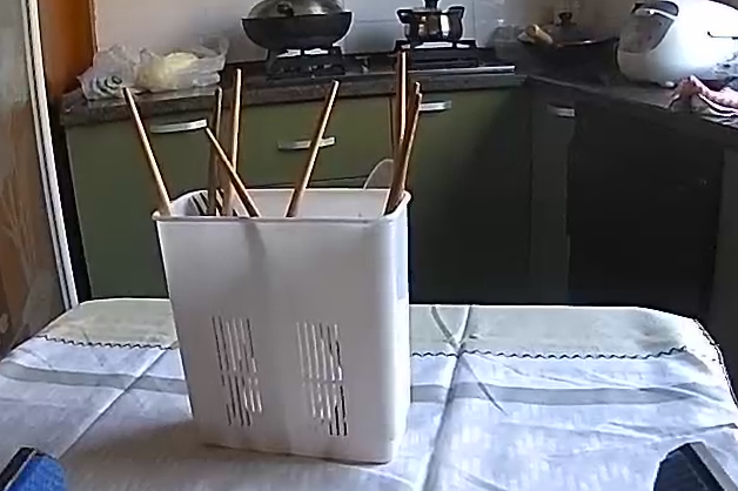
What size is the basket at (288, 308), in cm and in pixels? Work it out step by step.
Real span ≈ 16.4 cm
Edge pixels: (282, 189), (284, 453)
Span in pixels = √((284 − 282)² + (453 − 189)²) = 264 px
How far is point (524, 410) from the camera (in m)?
0.472
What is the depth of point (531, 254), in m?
2.071
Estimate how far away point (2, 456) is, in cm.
44.4
